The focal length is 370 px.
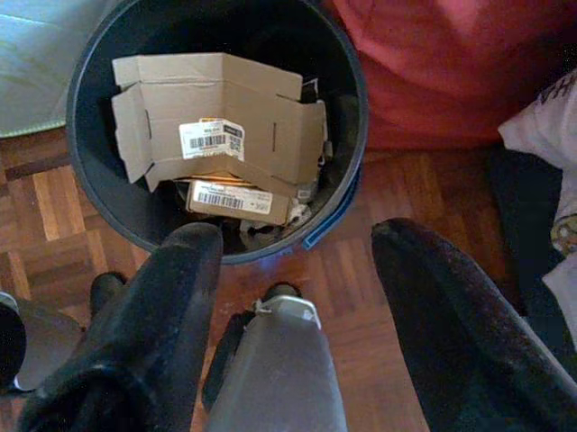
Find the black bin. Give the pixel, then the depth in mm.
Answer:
(90, 179), 363 mm

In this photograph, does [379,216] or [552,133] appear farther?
[379,216]

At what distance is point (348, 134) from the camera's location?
0.384m

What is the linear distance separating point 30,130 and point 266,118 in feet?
1.657

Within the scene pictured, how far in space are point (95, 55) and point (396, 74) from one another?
0.317 metres

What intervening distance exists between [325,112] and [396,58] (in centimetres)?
9.4

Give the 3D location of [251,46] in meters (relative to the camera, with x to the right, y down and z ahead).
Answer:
(-0.044, -0.208, 0.448)

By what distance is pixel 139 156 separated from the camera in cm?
44.5

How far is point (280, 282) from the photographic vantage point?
651mm

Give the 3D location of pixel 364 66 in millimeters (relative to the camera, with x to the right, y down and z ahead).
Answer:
(85, -160, 391)

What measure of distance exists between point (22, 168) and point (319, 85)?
596 millimetres

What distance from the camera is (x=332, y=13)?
13.85 inches

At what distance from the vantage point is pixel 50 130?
0.680m

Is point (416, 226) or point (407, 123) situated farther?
point (407, 123)

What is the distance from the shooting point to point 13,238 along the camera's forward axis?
67.2 cm

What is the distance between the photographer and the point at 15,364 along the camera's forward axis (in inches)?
13.37

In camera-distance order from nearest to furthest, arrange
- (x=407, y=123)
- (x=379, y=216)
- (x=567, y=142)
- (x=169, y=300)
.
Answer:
1. (x=169, y=300)
2. (x=567, y=142)
3. (x=407, y=123)
4. (x=379, y=216)

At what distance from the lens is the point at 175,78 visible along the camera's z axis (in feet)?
1.414
